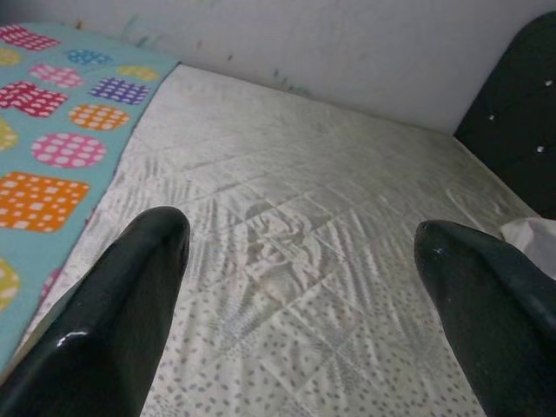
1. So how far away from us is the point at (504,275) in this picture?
6.8 centimetres
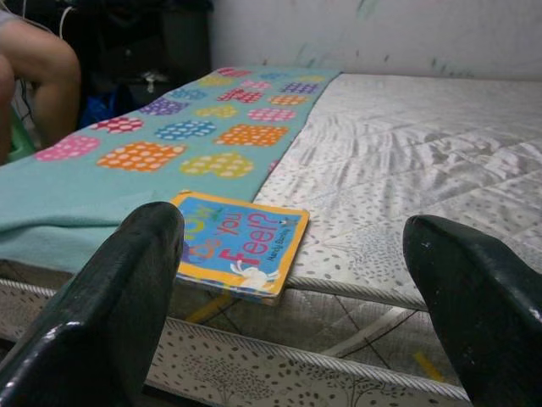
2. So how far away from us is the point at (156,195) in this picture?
50.5 centimetres
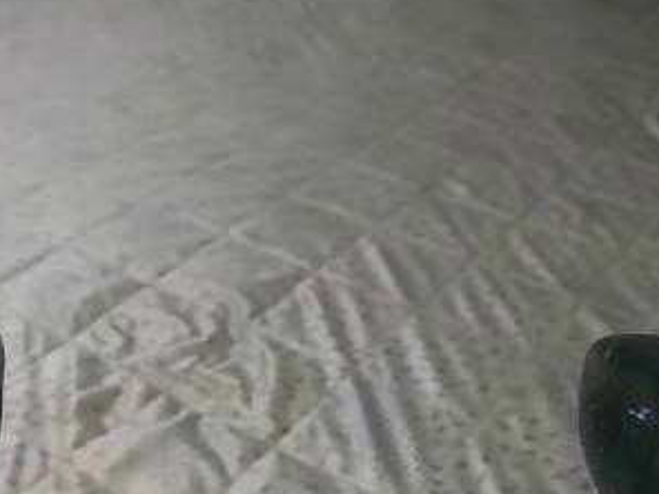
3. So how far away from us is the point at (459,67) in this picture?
118.3 centimetres
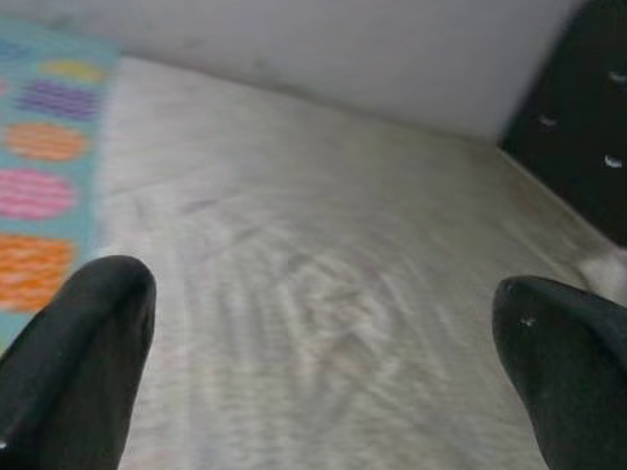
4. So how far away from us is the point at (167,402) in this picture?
51.7 centimetres
